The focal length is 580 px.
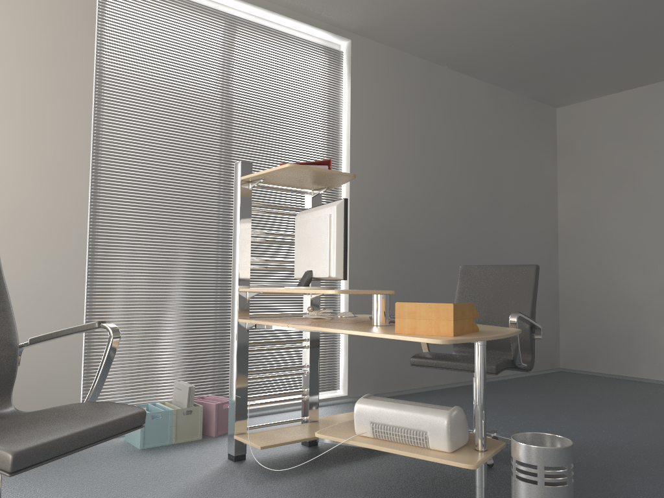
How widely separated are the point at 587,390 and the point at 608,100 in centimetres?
309

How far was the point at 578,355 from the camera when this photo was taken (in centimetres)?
628

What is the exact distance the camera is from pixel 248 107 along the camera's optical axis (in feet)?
13.7

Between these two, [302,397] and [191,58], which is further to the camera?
[191,58]

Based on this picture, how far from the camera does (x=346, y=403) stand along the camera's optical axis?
446 cm

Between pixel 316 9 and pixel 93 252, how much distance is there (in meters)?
2.42

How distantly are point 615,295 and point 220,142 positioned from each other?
4405 mm

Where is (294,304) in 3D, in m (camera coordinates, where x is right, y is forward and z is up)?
(-0.29, 4.34, -0.42)

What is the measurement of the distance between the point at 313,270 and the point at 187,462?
46.8 inches

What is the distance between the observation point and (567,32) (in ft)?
15.3

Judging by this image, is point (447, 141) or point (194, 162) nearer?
point (194, 162)

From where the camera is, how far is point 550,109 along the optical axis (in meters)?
6.55

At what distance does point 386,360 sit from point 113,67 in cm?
301

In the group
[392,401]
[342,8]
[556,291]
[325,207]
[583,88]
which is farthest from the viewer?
[556,291]

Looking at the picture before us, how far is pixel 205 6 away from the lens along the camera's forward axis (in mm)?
3989

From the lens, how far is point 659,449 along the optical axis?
327 cm

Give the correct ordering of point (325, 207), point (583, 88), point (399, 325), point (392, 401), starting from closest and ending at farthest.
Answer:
point (399, 325), point (392, 401), point (325, 207), point (583, 88)

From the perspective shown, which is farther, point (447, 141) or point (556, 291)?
point (556, 291)

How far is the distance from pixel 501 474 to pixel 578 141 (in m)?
4.69

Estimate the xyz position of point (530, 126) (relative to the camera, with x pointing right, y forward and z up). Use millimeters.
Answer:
(2175, 6293, 1345)

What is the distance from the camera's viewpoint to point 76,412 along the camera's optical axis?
1.59 m

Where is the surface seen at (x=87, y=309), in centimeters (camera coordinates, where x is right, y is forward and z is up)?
(-145, 342, -36)

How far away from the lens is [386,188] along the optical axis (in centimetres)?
490
